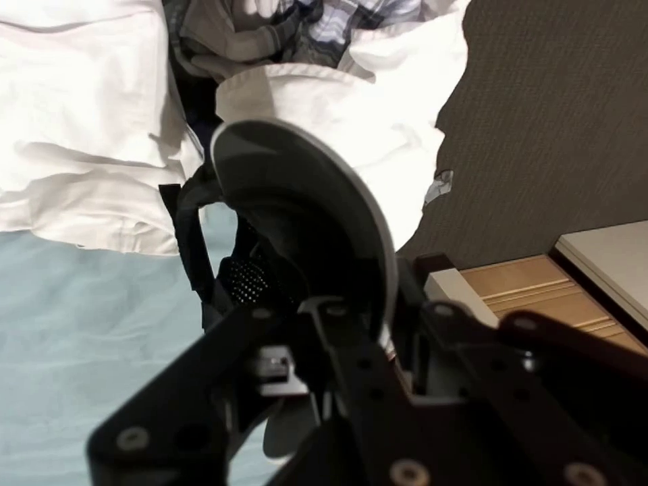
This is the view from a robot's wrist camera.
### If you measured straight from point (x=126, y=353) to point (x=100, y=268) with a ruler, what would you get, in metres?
That's roughly 0.181 meters.

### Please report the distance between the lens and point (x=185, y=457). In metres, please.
Close to 0.085 meters.

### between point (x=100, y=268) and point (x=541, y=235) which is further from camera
I'd go with point (x=541, y=235).

